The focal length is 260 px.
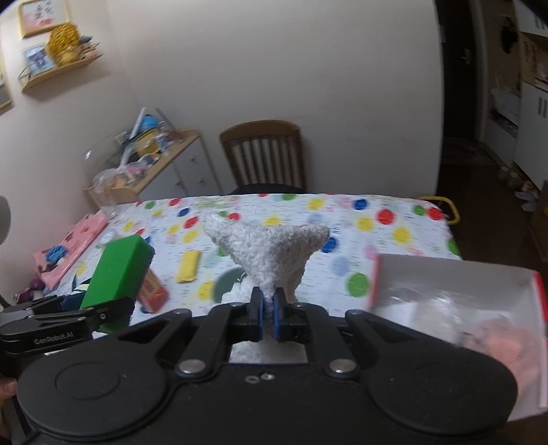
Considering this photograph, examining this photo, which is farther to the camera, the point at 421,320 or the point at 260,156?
the point at 260,156

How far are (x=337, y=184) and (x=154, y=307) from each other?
1115mm

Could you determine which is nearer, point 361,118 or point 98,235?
point 98,235

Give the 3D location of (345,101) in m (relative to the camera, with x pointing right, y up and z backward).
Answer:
(0.345, 0.595, -1.005)

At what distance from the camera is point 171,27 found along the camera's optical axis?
88.0cm

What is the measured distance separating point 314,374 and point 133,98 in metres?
1.573

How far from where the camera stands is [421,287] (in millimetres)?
318

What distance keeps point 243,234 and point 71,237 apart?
39.26 inches

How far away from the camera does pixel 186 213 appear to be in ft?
2.300

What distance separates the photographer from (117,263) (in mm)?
211

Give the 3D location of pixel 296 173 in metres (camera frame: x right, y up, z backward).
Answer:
(0.136, 0.297, -1.231)

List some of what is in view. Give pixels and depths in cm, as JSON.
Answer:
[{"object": "pink cloth", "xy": [72, 243], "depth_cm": 74.8}, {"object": "red-rimmed white box", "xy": [445, 284], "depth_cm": 29.8}, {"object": "white fluffy cloth", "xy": [267, 250], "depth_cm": 15.6}, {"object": "wooden chair", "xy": [264, 154], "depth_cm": 126.1}]

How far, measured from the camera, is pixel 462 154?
1.888m

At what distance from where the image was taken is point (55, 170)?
2.514ft

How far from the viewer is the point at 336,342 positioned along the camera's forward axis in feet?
0.246

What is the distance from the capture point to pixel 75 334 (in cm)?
13.0

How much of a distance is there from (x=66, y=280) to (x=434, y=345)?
88.1 centimetres
